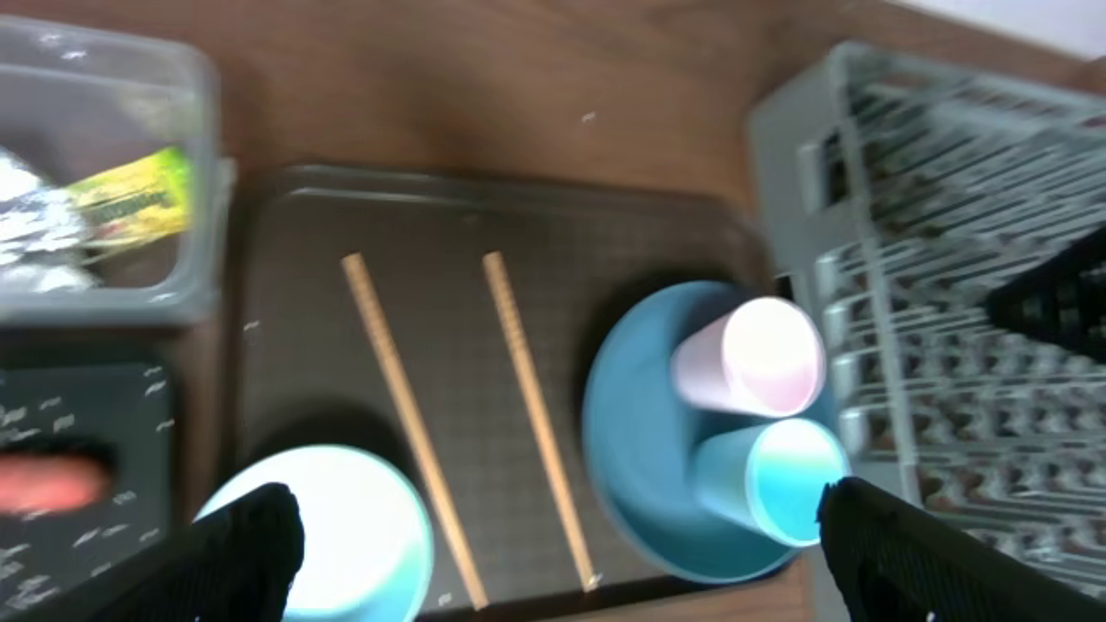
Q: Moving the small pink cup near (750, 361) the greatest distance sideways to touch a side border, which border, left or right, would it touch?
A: left
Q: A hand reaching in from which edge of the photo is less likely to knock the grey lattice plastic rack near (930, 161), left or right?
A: left
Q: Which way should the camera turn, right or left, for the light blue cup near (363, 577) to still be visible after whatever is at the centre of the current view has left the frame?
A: left
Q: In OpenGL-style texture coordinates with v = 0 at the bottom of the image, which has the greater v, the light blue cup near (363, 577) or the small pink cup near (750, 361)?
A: the small pink cup
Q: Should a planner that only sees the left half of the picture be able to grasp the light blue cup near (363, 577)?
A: yes
